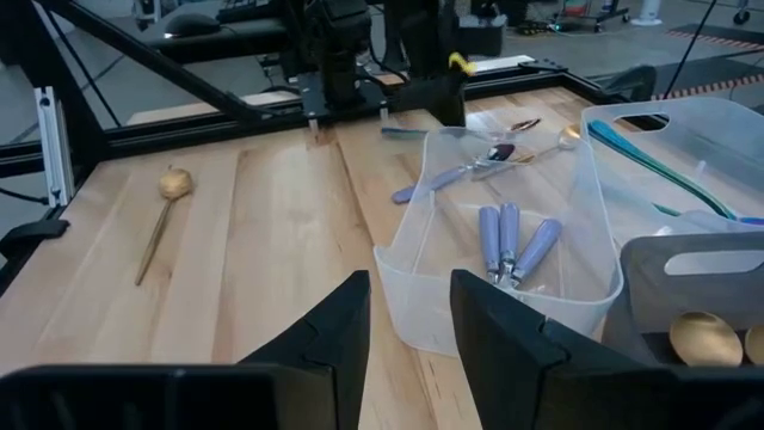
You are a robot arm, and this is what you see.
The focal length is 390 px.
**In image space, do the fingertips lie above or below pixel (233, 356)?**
Above.

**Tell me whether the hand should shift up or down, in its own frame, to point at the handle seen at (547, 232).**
Down.

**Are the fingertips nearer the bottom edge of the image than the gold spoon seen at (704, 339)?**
No.

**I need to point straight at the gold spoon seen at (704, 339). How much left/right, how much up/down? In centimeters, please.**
Right 19.5 cm / down 10.2 cm.

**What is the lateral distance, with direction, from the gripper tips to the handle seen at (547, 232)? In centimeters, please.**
Right 13.9 cm.

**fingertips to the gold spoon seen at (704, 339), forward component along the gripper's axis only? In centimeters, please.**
10.4 cm.

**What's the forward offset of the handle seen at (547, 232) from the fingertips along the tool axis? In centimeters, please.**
22.2 cm.

